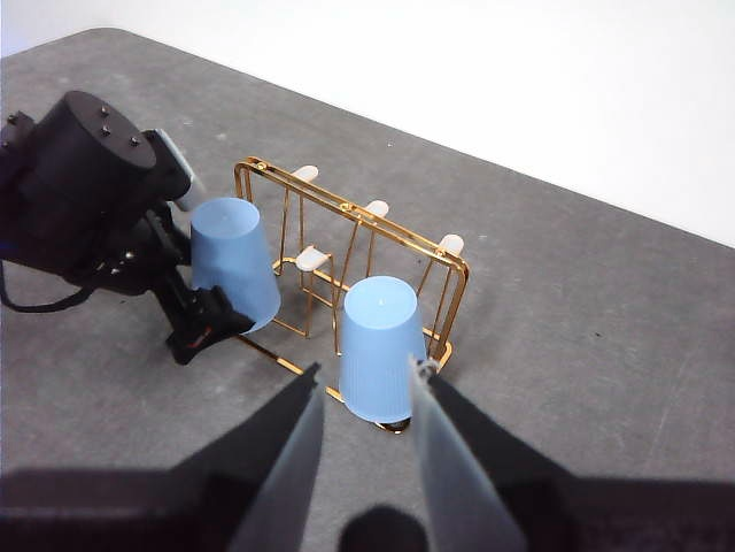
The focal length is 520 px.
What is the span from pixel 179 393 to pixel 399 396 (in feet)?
0.673

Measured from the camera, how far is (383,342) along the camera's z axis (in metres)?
0.379

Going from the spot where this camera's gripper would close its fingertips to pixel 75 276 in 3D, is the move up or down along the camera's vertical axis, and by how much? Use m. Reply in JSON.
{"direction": "up", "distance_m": 0.024}

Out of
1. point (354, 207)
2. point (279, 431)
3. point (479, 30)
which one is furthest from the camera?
point (479, 30)

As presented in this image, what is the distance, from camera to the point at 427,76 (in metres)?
0.786

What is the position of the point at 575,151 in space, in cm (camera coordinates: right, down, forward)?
(29.1, -18.0, 75.9)

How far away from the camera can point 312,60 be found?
2.806 feet

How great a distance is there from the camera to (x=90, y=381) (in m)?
0.469

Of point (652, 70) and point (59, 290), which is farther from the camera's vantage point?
point (652, 70)

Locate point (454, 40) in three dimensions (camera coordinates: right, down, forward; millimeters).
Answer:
(109, -330, 734)

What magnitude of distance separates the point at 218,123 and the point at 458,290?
21.73 inches

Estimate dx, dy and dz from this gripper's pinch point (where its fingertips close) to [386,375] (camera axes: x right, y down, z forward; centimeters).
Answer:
(0.8, 5.3, 26.7)

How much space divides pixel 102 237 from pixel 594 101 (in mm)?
631

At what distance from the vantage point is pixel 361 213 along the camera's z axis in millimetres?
428

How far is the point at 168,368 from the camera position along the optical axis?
489 mm

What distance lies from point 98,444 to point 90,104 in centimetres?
27.7

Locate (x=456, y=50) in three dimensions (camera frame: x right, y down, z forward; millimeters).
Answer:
(114, -320, 741)

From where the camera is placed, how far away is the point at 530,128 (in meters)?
0.768

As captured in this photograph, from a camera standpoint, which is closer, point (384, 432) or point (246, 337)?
point (384, 432)

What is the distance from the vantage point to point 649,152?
28.08 inches

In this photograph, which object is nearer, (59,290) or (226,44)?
(59,290)

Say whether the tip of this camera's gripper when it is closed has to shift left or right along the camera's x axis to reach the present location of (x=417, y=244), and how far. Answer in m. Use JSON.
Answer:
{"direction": "right", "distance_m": 0.032}

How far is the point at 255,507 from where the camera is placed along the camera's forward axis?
0.072 metres

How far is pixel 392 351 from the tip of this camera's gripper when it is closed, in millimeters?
254

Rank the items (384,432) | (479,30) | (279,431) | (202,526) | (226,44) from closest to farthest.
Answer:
(202,526), (279,431), (384,432), (479,30), (226,44)

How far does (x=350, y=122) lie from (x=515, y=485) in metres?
0.835

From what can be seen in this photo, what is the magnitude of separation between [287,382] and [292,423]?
0.418m
